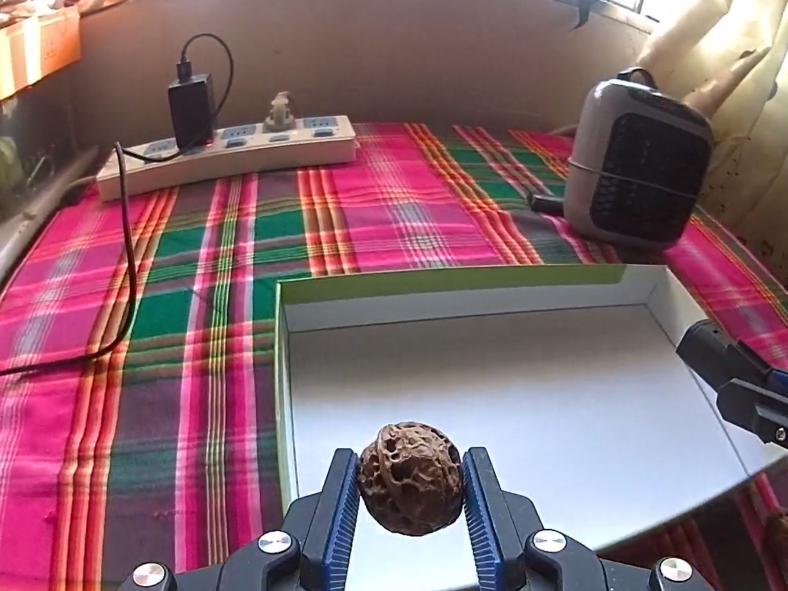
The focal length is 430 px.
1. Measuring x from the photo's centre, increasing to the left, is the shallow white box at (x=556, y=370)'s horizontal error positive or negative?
negative
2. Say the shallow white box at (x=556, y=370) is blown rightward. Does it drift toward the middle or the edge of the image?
the edge
